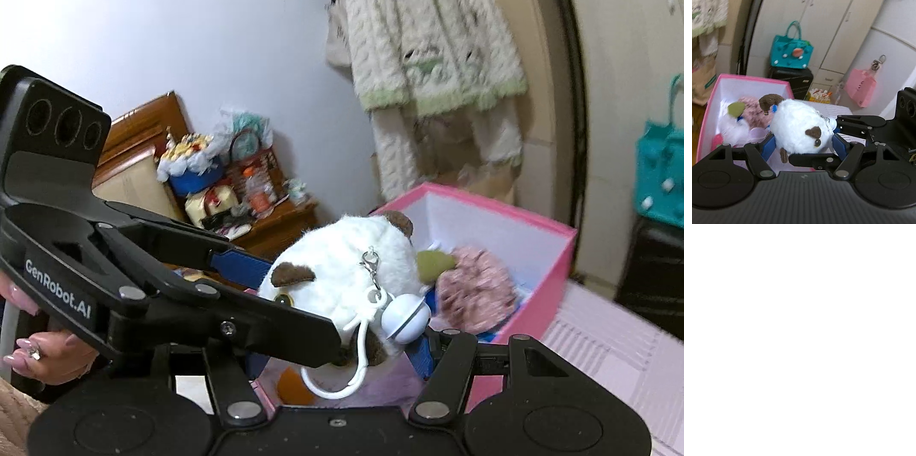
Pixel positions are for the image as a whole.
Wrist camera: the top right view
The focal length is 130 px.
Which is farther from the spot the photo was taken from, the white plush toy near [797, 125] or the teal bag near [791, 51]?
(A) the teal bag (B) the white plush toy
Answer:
(A) the teal bag
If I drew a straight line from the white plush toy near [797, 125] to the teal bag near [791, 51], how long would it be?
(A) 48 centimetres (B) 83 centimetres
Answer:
(B) 83 centimetres
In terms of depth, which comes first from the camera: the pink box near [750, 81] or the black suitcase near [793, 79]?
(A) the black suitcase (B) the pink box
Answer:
(B) the pink box
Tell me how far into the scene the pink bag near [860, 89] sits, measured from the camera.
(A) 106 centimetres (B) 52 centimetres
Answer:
(A) 106 centimetres
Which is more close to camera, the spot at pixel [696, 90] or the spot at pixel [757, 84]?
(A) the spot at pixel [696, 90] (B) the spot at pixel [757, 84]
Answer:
(B) the spot at pixel [757, 84]
